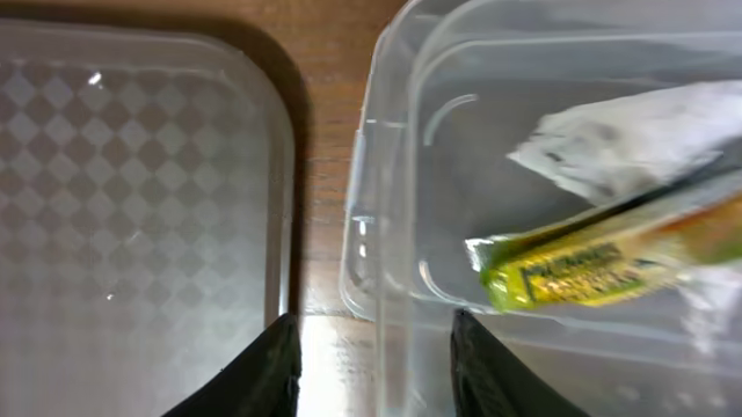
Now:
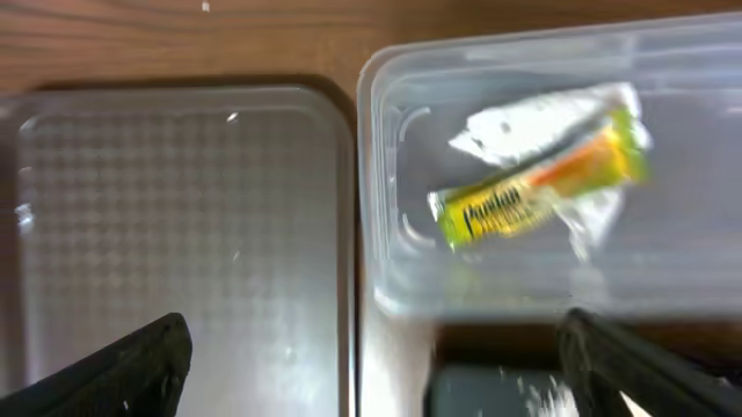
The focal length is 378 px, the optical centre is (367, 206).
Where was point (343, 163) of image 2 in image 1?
[276, 168]
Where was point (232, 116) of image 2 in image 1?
[94, 76]
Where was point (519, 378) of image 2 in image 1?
out of view
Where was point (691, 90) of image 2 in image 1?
out of view
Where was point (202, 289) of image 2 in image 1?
[53, 339]
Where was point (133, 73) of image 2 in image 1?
out of view
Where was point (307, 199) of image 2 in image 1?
[218, 218]
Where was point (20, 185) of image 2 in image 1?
out of view
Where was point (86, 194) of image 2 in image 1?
out of view
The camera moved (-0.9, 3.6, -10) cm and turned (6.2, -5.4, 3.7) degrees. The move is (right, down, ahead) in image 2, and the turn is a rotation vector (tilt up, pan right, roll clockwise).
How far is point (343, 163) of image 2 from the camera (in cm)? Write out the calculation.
In image 1: (276, 168)
Lens distortion: small
With the camera's turn undone = (276, 168) rotated by (-6.2, 5.4, -3.7) degrees = (312, 214)
Disparity in y = 214 - 163 = 51 px
Pixels from centre = 214 - 206 = 8 px
Depth = (focal length × move down - pixels from centre × move ahead) / disparity = (378 × 3.6 - 8 × (-10)) / 51 = (1360.8 - (-80)) / 51 = 1440.8 / 51 = 28.3 cm
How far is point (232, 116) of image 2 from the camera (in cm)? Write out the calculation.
In image 1: (94, 76)
Lens distortion: small
With the camera's turn undone = (94, 76) rotated by (-6.2, 5.4, -3.7) degrees = (145, 142)
Disparity in x = 145 - 232 = -87 px
Pixels from centre = 145 - 367 = -222 px
Depth = (focal length × move right - pixels from centre × move ahead) / disparity = (378 × (-0.9) - (-222) × (-10)) / (-87) = (-340.2 - 2220) / (-87) = -2560.2 / (-87) = 29.4 cm
